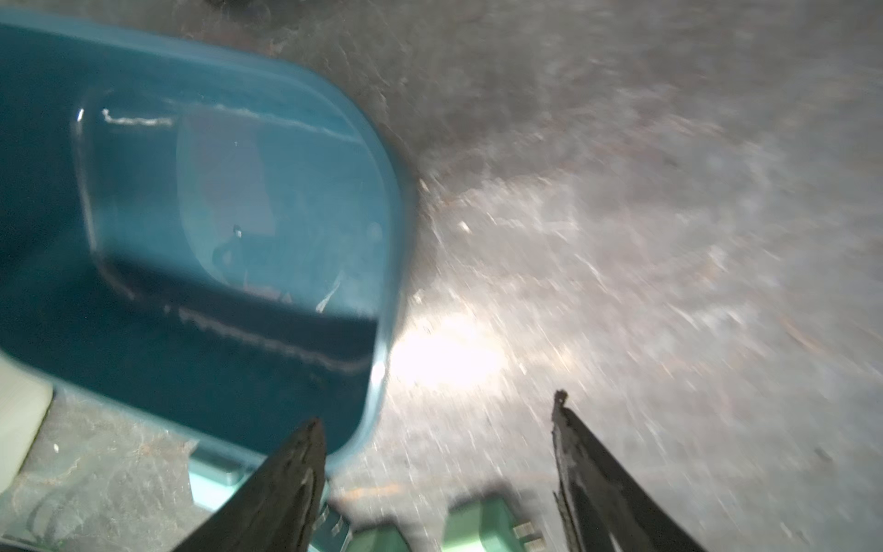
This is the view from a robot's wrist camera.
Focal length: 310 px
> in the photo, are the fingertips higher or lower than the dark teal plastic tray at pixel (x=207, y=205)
Lower
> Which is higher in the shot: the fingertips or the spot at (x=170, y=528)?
The fingertips
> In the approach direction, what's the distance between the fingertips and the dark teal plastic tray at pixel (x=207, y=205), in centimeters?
Approx. 12.9 centimeters
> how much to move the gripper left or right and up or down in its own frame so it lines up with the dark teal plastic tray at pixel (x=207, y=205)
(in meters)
0.147 meters to the left; 0.035 meters up
